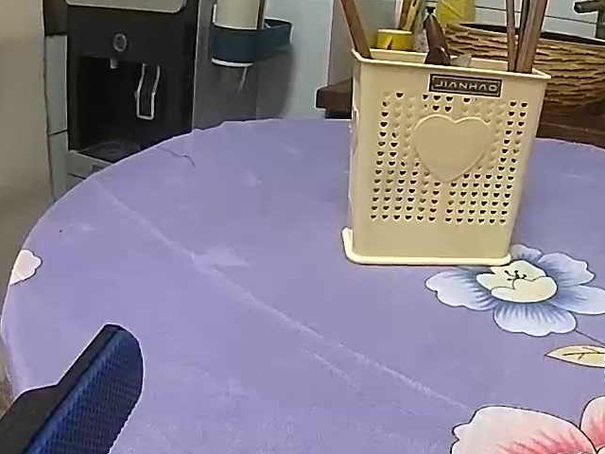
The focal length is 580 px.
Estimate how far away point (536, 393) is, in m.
0.30
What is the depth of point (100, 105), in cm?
108.1
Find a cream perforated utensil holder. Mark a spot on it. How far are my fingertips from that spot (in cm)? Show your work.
Where the fingertips would meet: at (375, 310), depth ≈ 13.1 cm
Cream perforated utensil holder: at (442, 139), depth ≈ 41.1 cm
Ahead = object depth − fingertip depth = 41.1 − 13.1 = 28.0 cm
Right of the fingertips ≈ 4.7 cm
Down from the fingertips ≈ -4.9 cm
Distance = √(ahead² + right² + down²) = √(28.0² + 4.7² + (-4.9)²) = 28.8 cm
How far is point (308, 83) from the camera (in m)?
1.20
